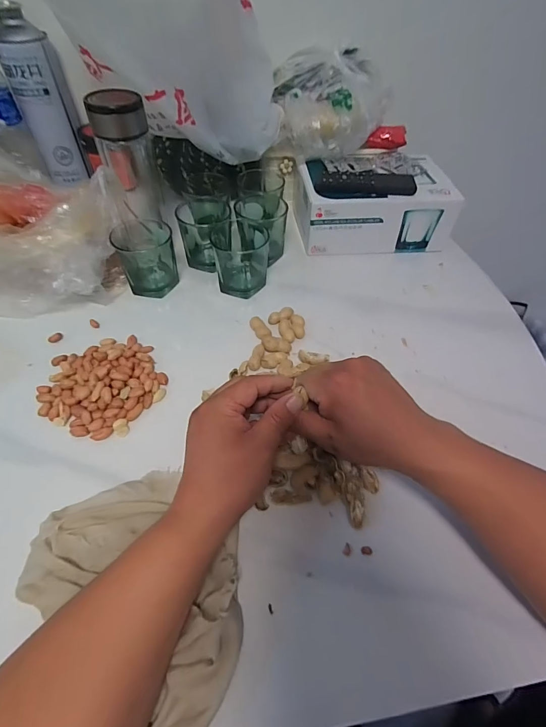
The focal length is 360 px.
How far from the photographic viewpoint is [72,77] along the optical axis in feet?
2.06

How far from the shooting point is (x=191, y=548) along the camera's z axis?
0.23m

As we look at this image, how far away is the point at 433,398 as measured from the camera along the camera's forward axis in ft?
1.36

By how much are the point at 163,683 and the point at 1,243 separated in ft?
1.54

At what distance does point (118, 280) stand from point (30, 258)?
10.4 cm

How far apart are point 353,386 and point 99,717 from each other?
0.25m

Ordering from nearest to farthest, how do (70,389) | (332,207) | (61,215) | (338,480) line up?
1. (338,480)
2. (70,389)
3. (61,215)
4. (332,207)

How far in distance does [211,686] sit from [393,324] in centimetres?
41.2

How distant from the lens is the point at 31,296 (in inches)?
17.69

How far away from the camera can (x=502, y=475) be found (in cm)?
26.6

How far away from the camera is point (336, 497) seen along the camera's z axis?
1.081ft

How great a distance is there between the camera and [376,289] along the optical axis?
527 millimetres

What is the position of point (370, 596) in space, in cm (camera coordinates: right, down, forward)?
(8.0, 19.2, 29.7)

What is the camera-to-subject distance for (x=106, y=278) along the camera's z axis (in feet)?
1.61

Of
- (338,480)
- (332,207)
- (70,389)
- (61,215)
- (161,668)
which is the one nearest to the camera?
(161,668)

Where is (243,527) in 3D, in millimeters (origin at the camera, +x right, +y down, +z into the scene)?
(-26, 144, 318)

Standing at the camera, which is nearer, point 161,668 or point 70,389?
point 161,668

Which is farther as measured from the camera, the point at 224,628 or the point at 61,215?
the point at 61,215

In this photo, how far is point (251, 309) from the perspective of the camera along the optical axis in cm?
52.7

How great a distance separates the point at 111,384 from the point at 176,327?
17.4cm

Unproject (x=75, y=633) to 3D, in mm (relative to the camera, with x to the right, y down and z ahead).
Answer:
(-119, 163, 217)

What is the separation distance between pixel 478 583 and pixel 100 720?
27.8 cm

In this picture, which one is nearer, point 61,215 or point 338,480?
point 338,480
